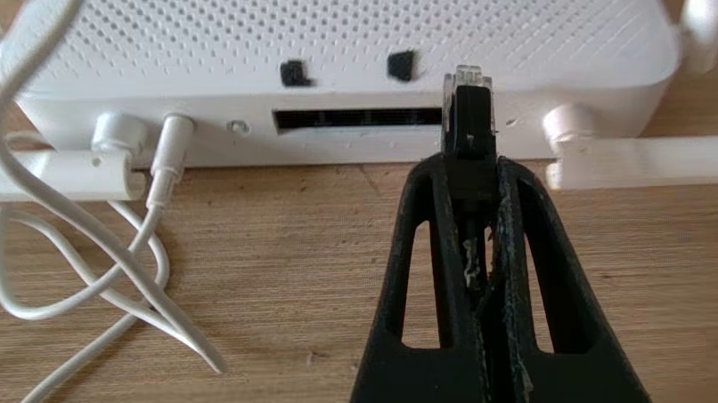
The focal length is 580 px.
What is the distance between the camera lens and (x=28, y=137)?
0.626 feet

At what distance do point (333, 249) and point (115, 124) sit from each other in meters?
0.068

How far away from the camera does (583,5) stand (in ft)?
0.538

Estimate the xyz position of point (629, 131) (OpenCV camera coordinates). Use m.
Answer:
(0.083, -0.022, 0.171)

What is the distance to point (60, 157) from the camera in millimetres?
160

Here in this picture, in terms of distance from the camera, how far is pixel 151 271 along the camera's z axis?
0.167 meters

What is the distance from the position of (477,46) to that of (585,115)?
36 millimetres

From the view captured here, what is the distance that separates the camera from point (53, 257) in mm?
172

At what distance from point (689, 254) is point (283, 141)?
12.2cm

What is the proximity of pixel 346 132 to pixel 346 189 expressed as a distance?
1.8 cm

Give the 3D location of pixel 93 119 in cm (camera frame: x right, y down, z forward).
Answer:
(-7.3, -2.3, 17.0)

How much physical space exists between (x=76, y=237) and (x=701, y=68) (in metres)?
0.200

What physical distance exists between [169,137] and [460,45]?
83mm

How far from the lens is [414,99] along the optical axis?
0.518ft

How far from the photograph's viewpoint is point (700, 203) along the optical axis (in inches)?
6.58

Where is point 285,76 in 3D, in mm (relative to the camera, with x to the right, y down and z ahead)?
(-19, -34, 159)

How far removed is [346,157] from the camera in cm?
17.9

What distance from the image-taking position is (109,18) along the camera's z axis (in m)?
0.177
